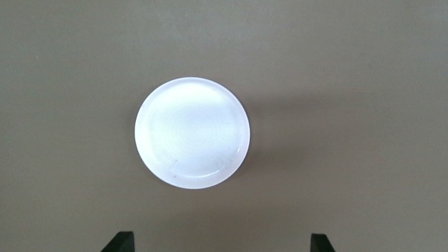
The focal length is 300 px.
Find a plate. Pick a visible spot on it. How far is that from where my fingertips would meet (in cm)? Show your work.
Where the fingertips would meet: pixel (225, 240), depth: about 16.4 cm
Plate: pixel (192, 129), depth: about 50.1 cm
Ahead = object depth - fingertip depth = 50.1 - 16.4 = 33.7 cm
Right of the fingertips: about -7.7 cm
Down from the fingertips: about -6.2 cm
Distance = sqrt(ahead^2 + right^2 + down^2) = sqrt(33.7^2 + (-7.7)^2 + (-6.2)^2) = 35.1 cm
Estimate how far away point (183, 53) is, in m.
0.477
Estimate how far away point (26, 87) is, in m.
0.474
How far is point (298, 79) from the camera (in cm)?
49.7
